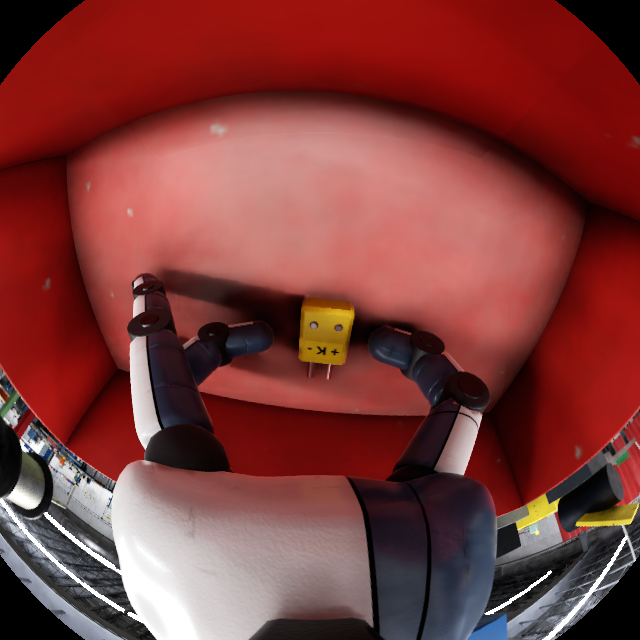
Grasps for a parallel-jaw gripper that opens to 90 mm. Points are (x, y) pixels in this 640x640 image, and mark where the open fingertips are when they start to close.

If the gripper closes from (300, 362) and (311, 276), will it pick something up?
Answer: Yes

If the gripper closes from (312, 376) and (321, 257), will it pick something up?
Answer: Yes

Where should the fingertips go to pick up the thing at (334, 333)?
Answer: [[322, 377], [329, 258]]

